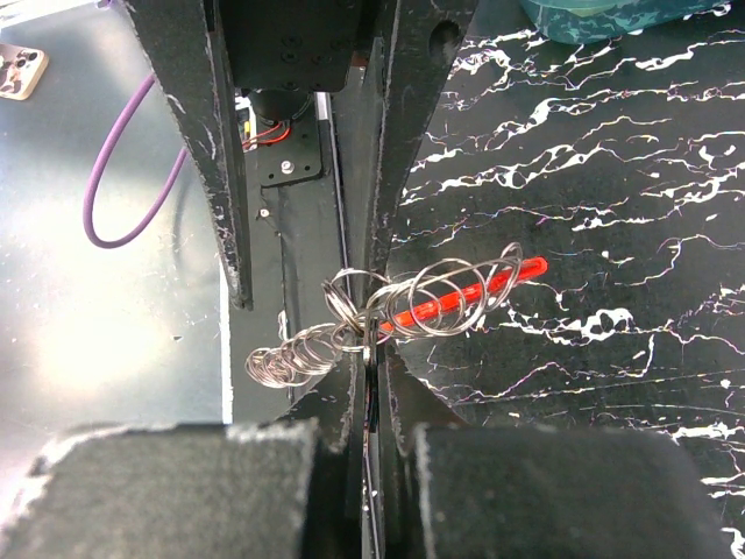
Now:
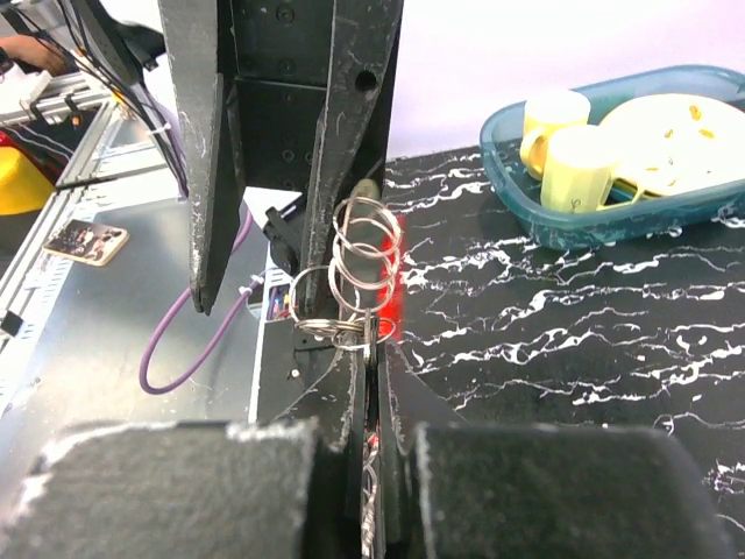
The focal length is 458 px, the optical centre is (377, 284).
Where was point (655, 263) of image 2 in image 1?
[689, 55]
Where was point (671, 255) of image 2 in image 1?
[710, 43]
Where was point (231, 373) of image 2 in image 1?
[194, 217]
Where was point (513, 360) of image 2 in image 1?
[509, 184]
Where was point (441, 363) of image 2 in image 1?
[427, 193]
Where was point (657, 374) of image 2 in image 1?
[670, 193]
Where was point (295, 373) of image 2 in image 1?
[264, 212]
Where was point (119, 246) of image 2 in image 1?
[38, 72]
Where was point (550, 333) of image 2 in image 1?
[552, 151]
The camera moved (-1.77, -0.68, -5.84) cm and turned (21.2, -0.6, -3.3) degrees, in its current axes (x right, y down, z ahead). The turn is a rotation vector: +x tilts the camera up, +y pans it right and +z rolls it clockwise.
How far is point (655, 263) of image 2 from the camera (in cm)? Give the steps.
In image 1: (689, 55)
Lens distortion: small
Corrected for the turn = (689, 55) rotated by (-21.2, 0.6, 3.3) degrees = (672, 256)
Parallax in x = 672 − 655 = 17 px
Pixels from centre = 672 − 377 = 295 px
Depth = (focal length × move right − pixels from centre × move ahead) ÷ parallax = (458 × (-1.77) − 295 × (-5.84)) ÷ 17 = (-810.66 − (-1722.8)) ÷ 17 = 912.14 ÷ 17 = 53.7 cm
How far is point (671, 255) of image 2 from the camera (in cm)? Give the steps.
In image 1: (710, 43)
Lens distortion: small
Corrected for the turn = (710, 43) rotated by (-21.2, 0.6, 3.3) degrees = (690, 247)
Parallax in x = 690 − 671 = 19 px
Pixels from centre = 690 − 377 = 313 px
Depth = (focal length × move right − pixels from centre × move ahead) ÷ parallax = (458 × (-1.77) − 313 × (-5.84)) ÷ 19 = (-810.66 − (-1827.92)) ÷ 19 = 1017.26 ÷ 19 = 53.5 cm
